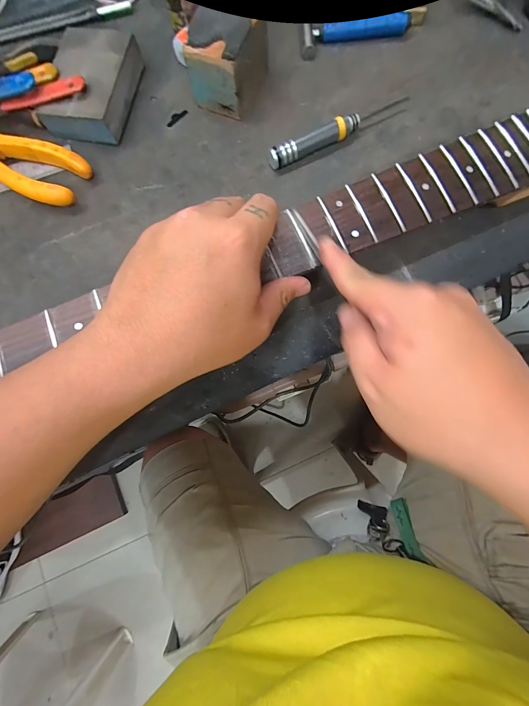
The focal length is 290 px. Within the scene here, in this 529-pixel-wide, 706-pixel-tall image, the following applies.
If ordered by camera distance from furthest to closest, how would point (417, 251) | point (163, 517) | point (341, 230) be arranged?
point (163, 517) → point (417, 251) → point (341, 230)

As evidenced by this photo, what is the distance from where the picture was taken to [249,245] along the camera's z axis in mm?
169

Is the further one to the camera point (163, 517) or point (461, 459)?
point (163, 517)

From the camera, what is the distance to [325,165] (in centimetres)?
27.7

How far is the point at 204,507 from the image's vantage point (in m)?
0.402

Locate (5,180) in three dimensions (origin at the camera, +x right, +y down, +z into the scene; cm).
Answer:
(-23.5, -15.6, 26.4)

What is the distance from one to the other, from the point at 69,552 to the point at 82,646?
281mm

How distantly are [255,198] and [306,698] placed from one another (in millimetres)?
304

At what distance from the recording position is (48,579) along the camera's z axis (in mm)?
926

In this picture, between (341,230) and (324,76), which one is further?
(324,76)

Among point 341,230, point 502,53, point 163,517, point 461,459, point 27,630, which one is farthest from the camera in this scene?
point 27,630

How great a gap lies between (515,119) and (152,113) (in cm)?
33.2

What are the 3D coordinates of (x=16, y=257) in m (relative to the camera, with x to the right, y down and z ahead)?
(-0.227, -0.087, 0.266)

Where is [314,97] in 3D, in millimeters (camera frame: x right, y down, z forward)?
(49, -254, 289)

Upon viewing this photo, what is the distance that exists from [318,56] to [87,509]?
124.5cm

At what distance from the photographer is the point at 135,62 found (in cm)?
28.3

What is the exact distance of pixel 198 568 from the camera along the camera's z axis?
37.8 cm

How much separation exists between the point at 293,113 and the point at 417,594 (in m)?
0.487

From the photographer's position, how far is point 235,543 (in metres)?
0.386

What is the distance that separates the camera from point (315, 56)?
29.7 cm

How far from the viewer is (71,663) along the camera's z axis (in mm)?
897

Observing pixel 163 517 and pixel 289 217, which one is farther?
pixel 163 517

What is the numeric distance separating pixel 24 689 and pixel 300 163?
148.8 cm
